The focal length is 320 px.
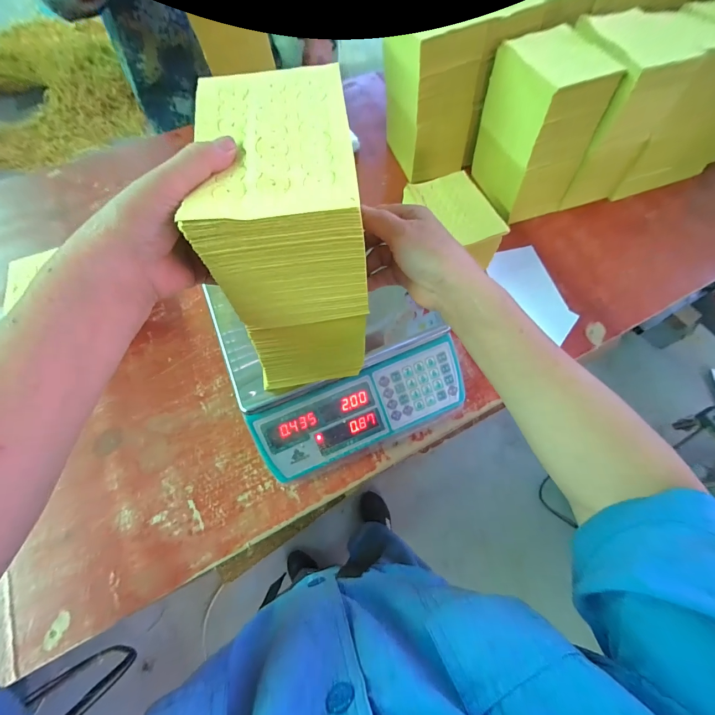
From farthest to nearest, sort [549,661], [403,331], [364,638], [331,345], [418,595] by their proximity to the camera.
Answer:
[403,331], [331,345], [418,595], [364,638], [549,661]

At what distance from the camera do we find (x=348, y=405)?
43.2 centimetres

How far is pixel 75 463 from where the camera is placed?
1.513 ft

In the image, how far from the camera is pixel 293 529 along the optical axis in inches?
35.57

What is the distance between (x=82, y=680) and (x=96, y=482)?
77.0cm

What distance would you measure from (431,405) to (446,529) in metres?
1.05

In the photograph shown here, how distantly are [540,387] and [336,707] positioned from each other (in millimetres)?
248

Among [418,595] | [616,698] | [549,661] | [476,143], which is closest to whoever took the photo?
[616,698]

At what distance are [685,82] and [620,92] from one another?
0.10 meters

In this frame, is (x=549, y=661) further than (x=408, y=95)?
No

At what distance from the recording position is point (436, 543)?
50.10 inches

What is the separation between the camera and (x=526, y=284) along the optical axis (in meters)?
0.58

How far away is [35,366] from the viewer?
0.591 feet

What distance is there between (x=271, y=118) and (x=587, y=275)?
596mm

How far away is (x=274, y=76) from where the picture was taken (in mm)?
263

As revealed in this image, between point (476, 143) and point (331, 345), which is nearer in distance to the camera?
point (331, 345)

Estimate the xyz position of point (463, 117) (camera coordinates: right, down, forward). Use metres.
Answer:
(0.203, -0.460, 0.613)

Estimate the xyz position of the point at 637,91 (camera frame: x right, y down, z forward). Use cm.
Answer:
(41.0, -39.0, 46.8)

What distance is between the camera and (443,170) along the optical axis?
2.251ft

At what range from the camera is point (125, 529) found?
0.43 metres

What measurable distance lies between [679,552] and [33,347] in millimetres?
402

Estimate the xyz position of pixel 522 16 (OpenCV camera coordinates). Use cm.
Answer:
(26.7, -55.1, 51.8)

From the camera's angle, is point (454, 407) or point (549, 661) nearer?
point (549, 661)
